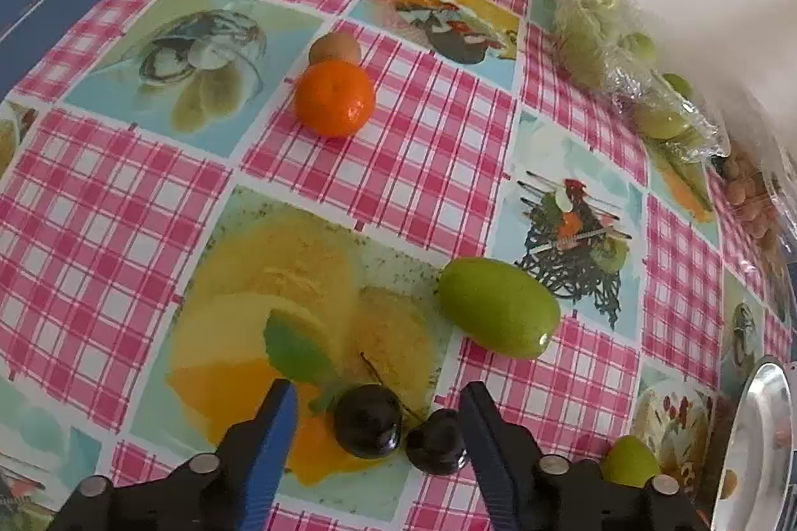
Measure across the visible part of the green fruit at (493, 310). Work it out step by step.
Actual size ≈ 3.5 cm
Endpoints: (477, 344), (516, 266)
Apparent size = sqrt((516 - 477)^2 + (344 - 266)^2) = 87 px
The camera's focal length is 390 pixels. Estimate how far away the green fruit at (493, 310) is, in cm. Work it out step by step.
Distance = focal length * actual size / apparent size = 390 * 3.5 / 87 = 15.7 cm
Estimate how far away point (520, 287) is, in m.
0.148
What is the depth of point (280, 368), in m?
0.148
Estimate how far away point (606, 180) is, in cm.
22.4
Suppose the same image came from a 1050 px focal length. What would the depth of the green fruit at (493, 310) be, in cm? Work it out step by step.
Distance = focal length * actual size / apparent size = 1050 * 3.5 / 87 = 42.2 cm
